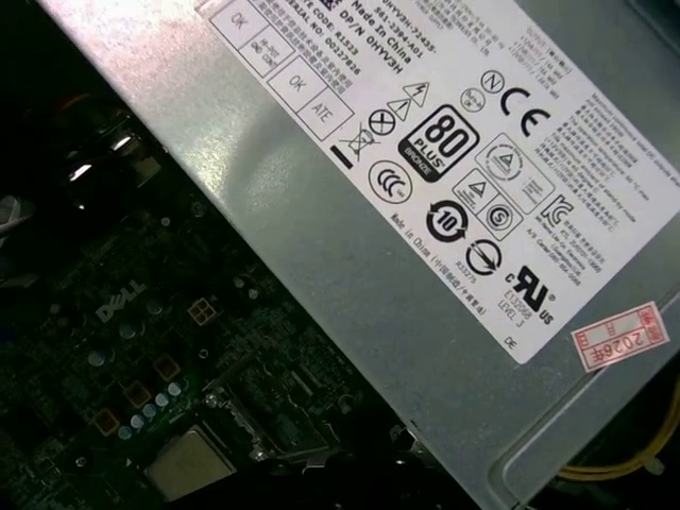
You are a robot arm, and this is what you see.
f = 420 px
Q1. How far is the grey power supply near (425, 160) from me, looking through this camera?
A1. ~6.9 cm

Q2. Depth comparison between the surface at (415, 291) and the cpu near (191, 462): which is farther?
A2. the cpu near (191, 462)

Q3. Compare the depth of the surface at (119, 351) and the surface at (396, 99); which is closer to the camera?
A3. the surface at (396, 99)

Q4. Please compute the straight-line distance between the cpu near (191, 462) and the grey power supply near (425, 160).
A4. ~18.6 cm

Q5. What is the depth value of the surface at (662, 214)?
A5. ~7.0 cm

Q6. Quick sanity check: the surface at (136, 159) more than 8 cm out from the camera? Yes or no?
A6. yes

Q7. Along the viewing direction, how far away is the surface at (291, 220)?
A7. ~6.8 cm

